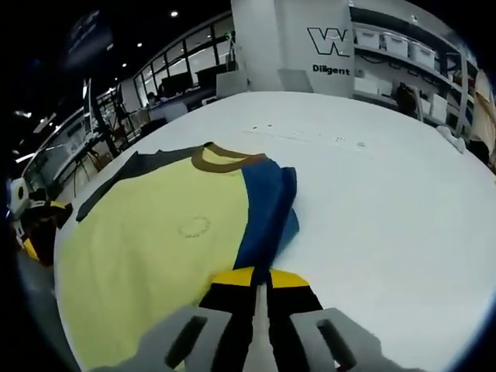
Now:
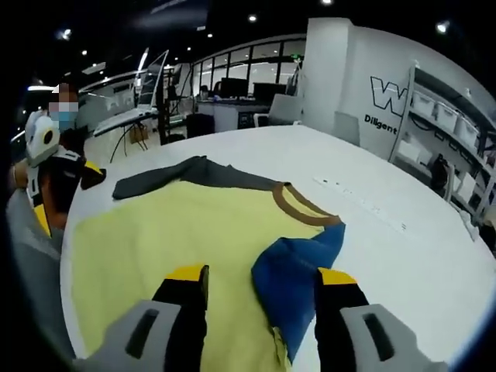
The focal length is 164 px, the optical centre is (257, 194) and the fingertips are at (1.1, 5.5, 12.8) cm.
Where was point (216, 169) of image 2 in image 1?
[147, 159]
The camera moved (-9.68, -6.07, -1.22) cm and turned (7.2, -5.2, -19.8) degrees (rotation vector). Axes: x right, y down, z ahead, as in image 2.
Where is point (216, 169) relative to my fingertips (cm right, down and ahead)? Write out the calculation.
Same point in image 1: (147, 159)
Lens distortion: too large to triangulate
Estimated depth ≈ 34.7 cm
Right of the camera ≈ -9.0 cm
Down from the camera ≈ -5.4 cm
Offset = (right, down, depth) - fingertips = (-9.0, -5.4, 34.7) - (1.1, 5.5, 12.8) = (-10.1, -10.9, 21.9) cm
Would closing now pinch that exact spot? no
